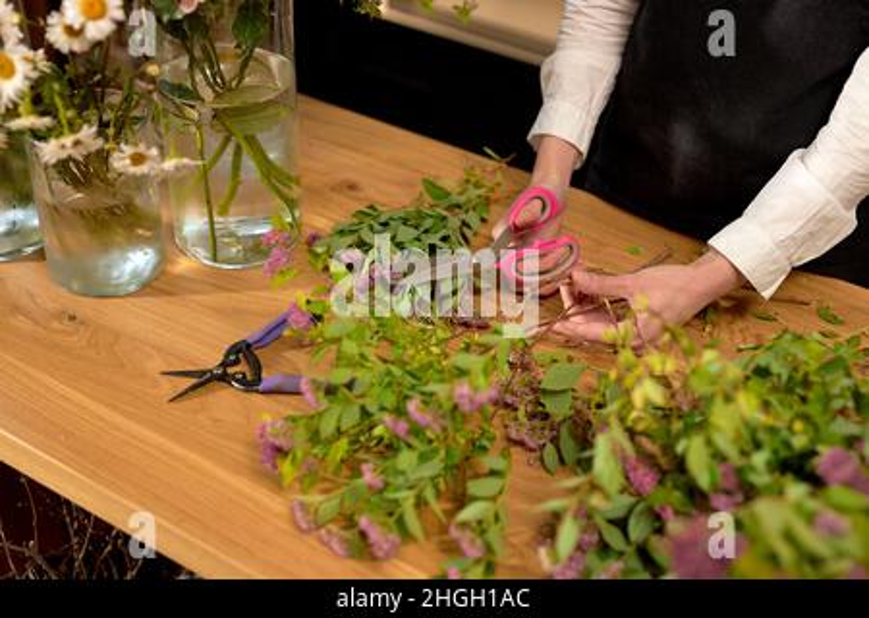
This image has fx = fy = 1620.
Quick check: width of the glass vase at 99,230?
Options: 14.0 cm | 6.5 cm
14.0 cm
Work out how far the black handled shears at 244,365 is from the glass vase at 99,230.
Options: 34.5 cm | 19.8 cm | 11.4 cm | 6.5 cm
19.8 cm
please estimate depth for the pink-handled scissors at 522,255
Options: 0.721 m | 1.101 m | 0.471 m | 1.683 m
1.683 m
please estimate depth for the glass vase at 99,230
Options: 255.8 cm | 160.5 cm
160.5 cm
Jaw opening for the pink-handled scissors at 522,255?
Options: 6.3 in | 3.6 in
3.6 in
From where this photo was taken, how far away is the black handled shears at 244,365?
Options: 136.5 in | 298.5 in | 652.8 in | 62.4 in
62.4 in
